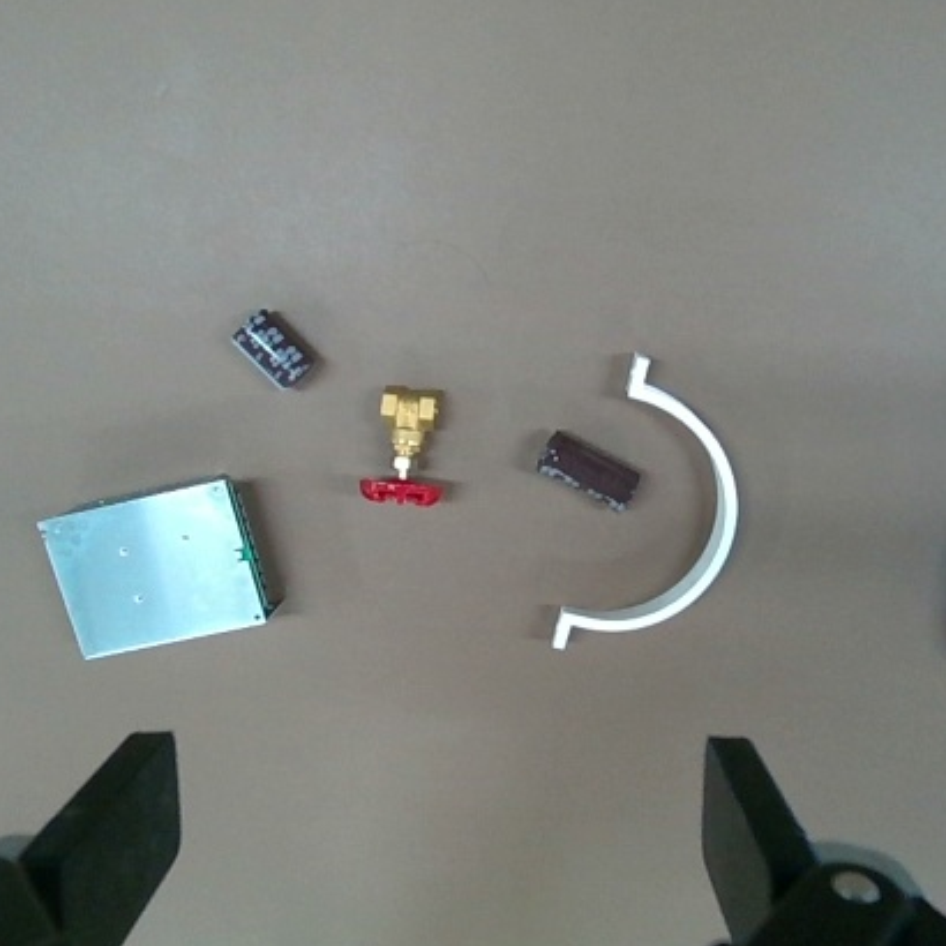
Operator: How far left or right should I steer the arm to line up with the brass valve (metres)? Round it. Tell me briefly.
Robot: Just about 0.05 metres to the left.
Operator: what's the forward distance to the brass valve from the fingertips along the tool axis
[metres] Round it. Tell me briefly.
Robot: Still 0.41 metres.
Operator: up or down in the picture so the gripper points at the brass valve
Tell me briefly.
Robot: Up from the camera's view.
